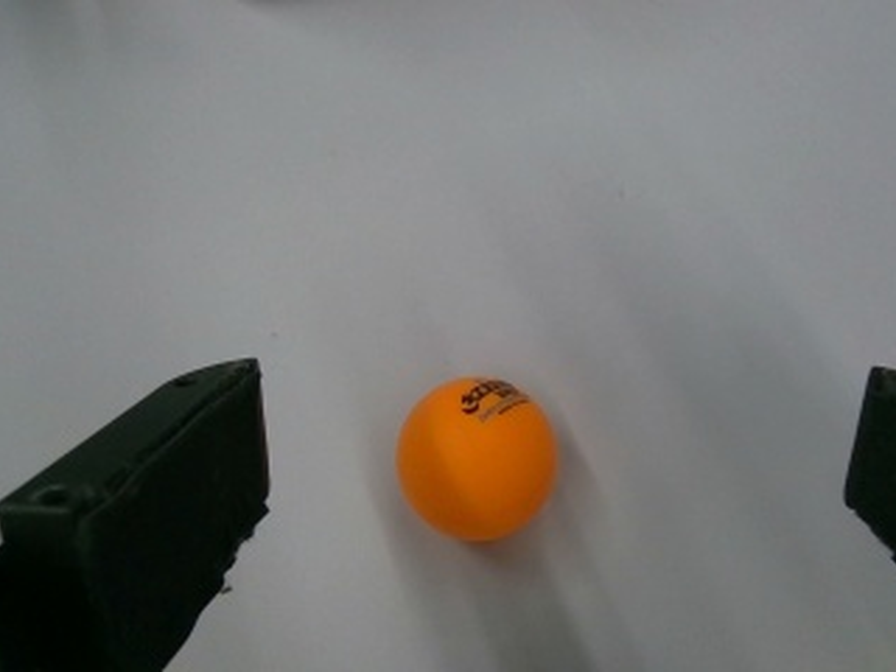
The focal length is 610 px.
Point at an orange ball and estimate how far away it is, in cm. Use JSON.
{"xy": [477, 449], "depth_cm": 13.7}
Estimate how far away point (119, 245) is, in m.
0.20
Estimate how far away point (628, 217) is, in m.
0.21
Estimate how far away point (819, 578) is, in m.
0.16
